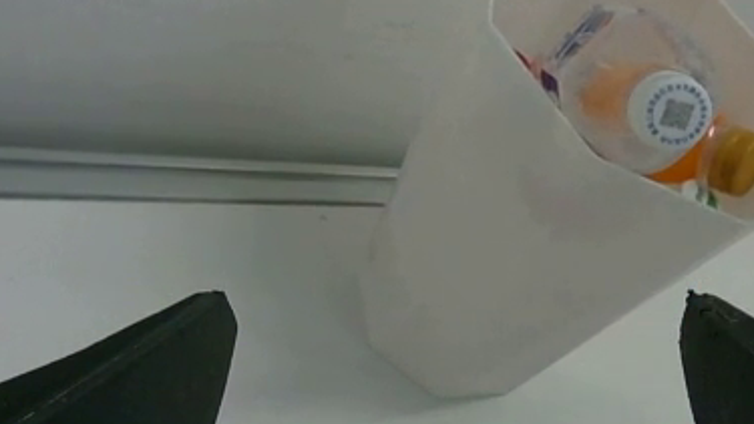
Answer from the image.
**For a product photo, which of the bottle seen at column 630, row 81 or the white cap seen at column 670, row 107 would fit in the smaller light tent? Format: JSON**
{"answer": "the white cap"}

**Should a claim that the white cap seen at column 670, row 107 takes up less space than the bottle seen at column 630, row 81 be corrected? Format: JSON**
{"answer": "no"}

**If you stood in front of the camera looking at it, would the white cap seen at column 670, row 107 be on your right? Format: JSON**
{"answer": "no"}

